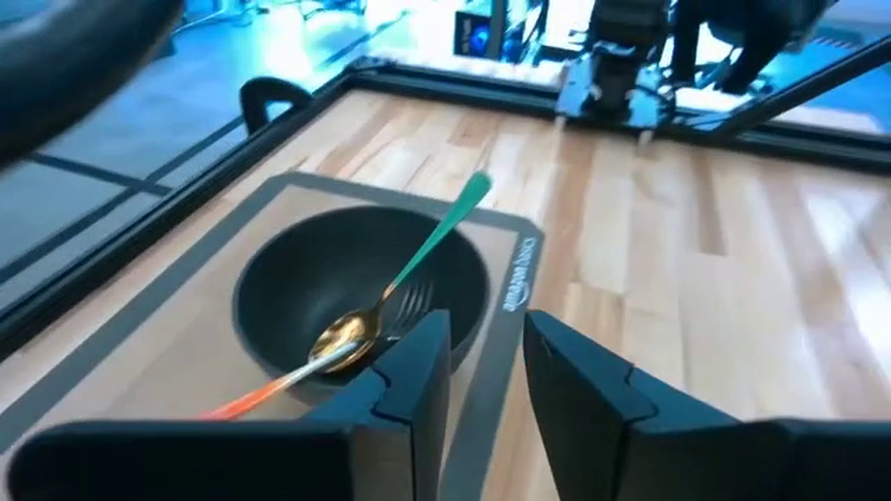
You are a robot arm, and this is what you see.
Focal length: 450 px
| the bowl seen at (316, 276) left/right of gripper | left |
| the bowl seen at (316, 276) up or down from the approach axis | down |
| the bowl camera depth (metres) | 0.320 |
